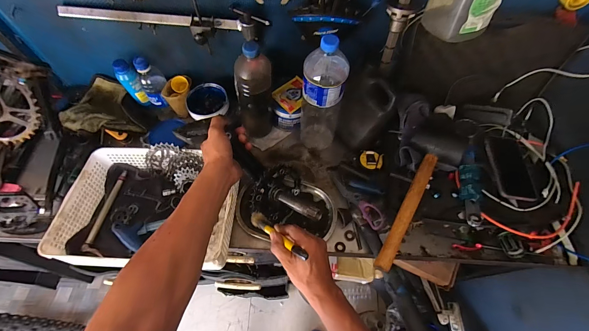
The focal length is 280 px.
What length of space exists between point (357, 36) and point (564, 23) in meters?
0.393

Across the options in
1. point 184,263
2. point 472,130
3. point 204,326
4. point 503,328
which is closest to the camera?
point 184,263

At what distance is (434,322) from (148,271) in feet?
3.783

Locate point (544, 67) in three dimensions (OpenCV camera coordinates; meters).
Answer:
(0.532, -0.209, 0.586)

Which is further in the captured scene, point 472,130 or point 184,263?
point 472,130

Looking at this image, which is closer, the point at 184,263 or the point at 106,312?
the point at 106,312

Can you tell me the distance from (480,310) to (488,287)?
9.0 centimetres

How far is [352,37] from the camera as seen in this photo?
59.8 cm

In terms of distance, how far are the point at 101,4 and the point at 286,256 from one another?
60.3cm

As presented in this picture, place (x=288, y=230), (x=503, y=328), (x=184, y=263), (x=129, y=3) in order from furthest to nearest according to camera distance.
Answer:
(x=503, y=328) → (x=129, y=3) → (x=288, y=230) → (x=184, y=263)

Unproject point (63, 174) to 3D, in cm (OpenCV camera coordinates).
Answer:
(-55.7, 2.2, 66.3)

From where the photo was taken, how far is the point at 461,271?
958mm

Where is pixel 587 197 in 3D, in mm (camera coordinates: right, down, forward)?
(613, 68, 576)

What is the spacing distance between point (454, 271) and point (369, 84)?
0.720m

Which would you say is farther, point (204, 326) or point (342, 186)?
point (204, 326)

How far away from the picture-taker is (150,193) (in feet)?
2.059

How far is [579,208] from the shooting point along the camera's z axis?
553mm

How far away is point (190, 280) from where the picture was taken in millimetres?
346

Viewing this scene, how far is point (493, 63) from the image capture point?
1.967 feet

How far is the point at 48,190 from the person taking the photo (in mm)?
622

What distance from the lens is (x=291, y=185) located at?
2.005ft

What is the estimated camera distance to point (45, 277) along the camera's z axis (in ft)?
3.593

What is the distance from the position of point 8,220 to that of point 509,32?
1144 millimetres
